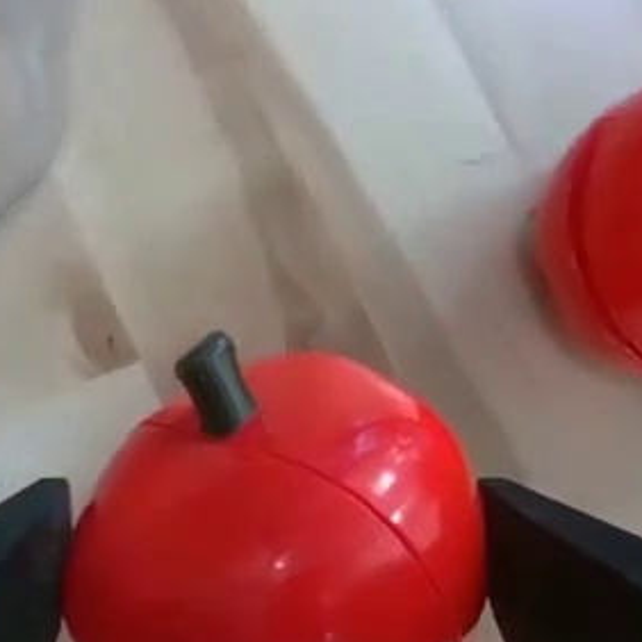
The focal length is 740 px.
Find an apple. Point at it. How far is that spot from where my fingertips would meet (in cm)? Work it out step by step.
Where the fingertips would meet: at (294, 512), depth ≈ 10.9 cm
Apple: at (272, 581), depth ≈ 8.3 cm
Ahead = object depth − fingertip depth = 8.3 − 10.9 = -2.6 cm
Right of the fingertips ≈ -0.5 cm
Down from the fingertips ≈ 0.3 cm
Total distance = √(ahead² + right² + down²) = √((-2.6)² + (-0.5)² + 0.3²) = 2.7 cm
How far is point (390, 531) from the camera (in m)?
0.085
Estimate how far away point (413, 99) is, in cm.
15.3
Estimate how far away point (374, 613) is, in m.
0.083
